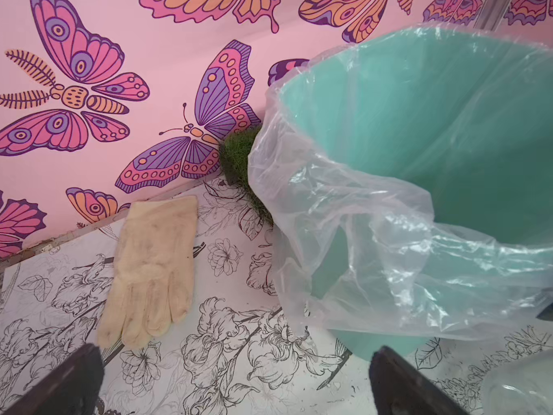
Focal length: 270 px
Which direction in the image, down or up, should the teal bin @ 443,169 be moved toward the glove?
1) up
2) down
2) down
gripper left of the teal bin @ 443,169?
1) No
2) Yes
2) Yes
Across the image, toward the glove, which way does the teal bin @ 443,169 need to go? Left or right?
1) right
2) left
2) left
